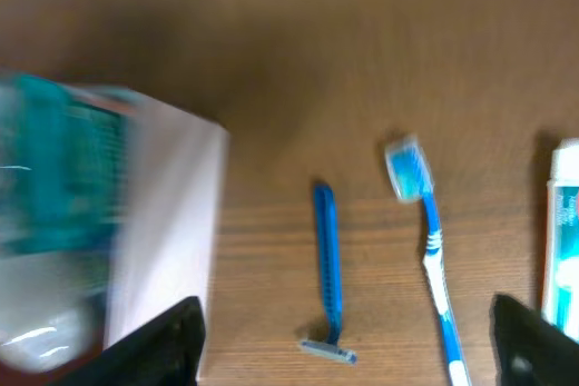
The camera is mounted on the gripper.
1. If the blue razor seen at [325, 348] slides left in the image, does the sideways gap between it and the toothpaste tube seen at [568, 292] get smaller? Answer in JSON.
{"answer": "no"}
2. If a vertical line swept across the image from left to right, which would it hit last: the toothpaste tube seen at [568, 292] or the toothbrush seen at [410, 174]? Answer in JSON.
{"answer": "the toothpaste tube"}
